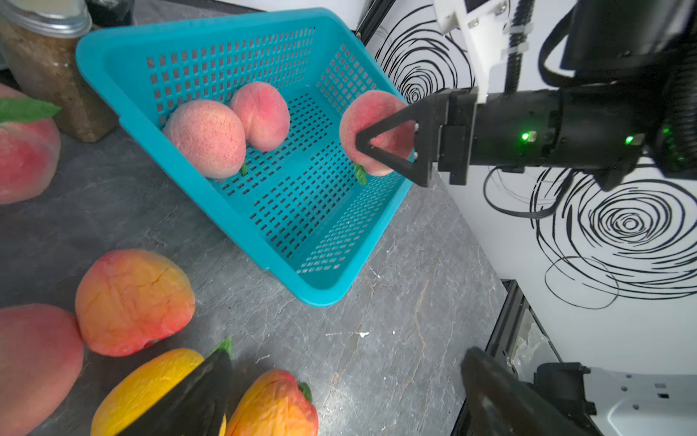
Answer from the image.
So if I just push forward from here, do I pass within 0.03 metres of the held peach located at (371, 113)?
no
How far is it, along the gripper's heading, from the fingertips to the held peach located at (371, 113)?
Roughly 19.3 centimetres ahead of the tips.
